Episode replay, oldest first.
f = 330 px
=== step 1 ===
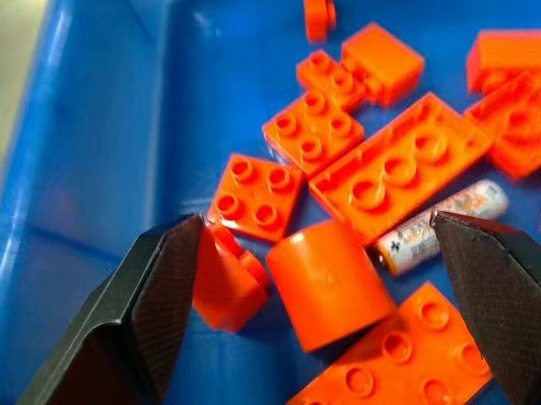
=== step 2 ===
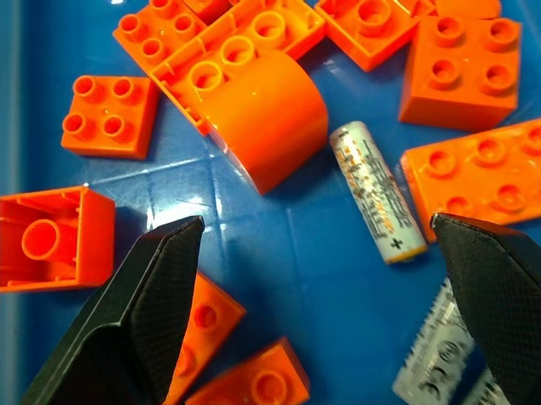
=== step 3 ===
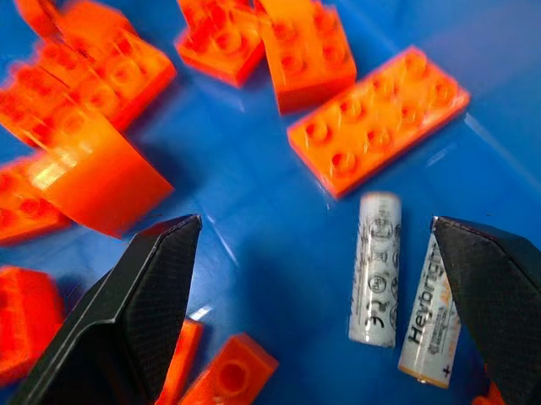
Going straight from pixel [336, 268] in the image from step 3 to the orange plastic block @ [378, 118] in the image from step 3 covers 5.7 centimeters.
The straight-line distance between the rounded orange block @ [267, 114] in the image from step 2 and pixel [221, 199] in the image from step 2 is 4.0 centimeters.
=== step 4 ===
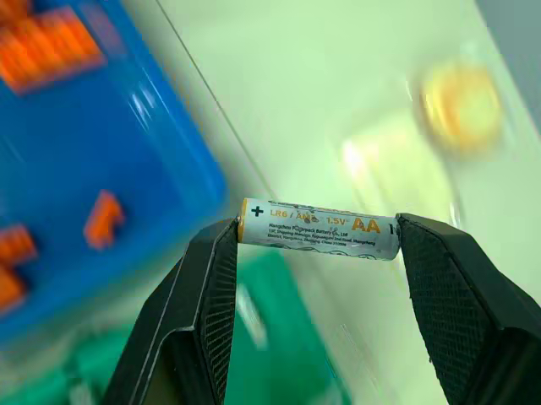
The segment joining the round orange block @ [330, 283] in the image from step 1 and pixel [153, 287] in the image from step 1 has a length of 5.0 centimeters.
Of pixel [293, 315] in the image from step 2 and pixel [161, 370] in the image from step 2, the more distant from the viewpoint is pixel [293, 315] in the image from step 2.
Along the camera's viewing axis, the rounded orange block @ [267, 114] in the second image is 9.9 centimeters out.
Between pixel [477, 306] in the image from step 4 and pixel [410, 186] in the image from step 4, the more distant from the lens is pixel [410, 186] in the image from step 4.
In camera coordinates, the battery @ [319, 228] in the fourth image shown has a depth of 10.1 centimeters.
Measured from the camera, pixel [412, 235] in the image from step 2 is 10.5 centimeters away.
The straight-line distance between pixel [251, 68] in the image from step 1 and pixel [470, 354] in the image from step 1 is 15.1 centimeters.
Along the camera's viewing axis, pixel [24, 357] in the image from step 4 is 20.2 centimeters out.
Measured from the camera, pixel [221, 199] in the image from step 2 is 12.5 centimeters away.
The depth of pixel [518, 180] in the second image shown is 10.6 centimeters.
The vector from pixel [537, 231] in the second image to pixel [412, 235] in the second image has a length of 4.2 centimeters.
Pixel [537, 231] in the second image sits 10.7 centimeters from the camera.
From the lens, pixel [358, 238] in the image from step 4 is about 10.1 centimeters away.
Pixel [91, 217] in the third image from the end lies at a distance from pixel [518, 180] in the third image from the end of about 13.9 centimeters.
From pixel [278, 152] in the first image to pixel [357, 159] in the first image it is 3.4 centimeters.
